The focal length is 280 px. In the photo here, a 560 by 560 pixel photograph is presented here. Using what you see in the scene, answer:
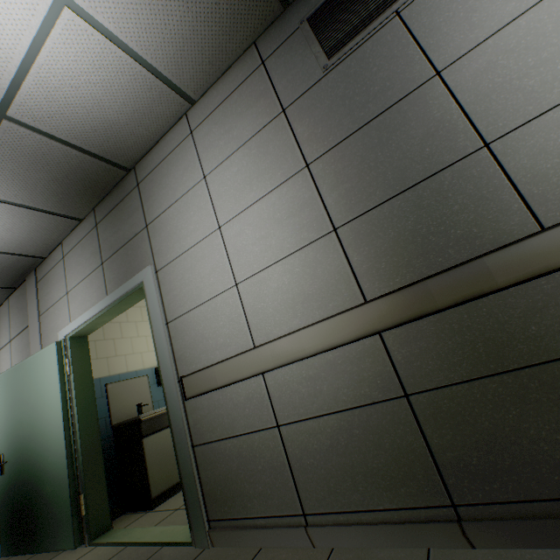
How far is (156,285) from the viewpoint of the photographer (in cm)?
249

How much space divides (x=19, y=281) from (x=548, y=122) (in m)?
5.74

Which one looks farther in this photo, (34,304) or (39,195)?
(34,304)

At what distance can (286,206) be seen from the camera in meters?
1.88

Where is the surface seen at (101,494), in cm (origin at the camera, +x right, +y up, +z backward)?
(-185, -222, -289)

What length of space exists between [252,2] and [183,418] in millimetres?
3033

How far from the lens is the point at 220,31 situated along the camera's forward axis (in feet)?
6.58

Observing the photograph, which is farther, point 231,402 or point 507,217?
point 231,402

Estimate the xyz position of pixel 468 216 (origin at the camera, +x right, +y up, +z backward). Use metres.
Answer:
(0.90, 0.30, -1.34)

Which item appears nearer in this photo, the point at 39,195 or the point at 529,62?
the point at 529,62

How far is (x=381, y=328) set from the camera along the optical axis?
1459 mm

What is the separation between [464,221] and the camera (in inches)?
53.2

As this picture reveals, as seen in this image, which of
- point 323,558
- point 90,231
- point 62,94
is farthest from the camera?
point 90,231

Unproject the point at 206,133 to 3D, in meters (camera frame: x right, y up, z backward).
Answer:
(-0.62, 1.23, -2.36)

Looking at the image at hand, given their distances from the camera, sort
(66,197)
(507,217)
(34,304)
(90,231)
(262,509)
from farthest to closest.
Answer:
(34,304) → (90,231) → (66,197) → (262,509) → (507,217)

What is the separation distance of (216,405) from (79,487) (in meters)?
2.10

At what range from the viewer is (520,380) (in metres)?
1.20

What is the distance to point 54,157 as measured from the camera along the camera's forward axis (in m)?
2.49

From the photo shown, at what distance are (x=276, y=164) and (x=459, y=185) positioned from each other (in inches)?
44.7

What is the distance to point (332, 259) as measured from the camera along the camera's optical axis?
5.51ft

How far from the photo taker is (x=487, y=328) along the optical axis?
1.27m

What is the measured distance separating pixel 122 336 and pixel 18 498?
6.54 feet

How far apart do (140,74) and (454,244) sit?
2.45 m
